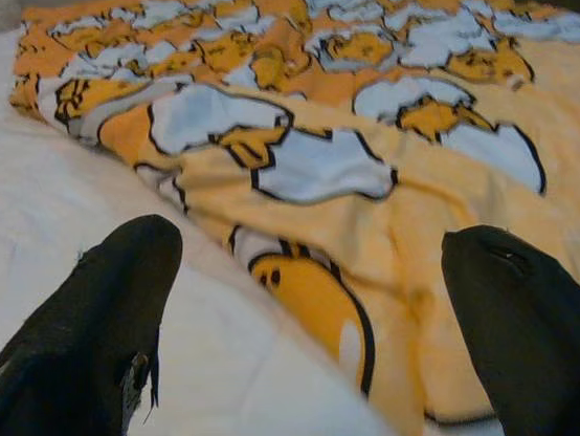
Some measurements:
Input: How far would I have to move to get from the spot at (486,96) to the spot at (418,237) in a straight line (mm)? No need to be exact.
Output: 279 mm
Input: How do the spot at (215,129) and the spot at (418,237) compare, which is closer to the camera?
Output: The spot at (418,237)
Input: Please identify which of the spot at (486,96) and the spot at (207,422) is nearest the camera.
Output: The spot at (207,422)
